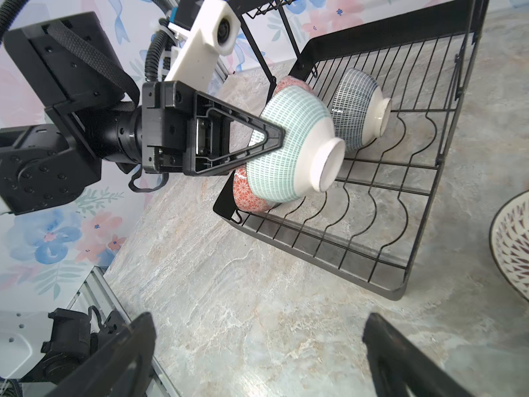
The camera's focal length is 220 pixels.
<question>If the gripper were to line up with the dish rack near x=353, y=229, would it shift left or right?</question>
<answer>Right</answer>
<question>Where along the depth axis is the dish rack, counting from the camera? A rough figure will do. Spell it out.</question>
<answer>Thirty-two centimetres</answer>
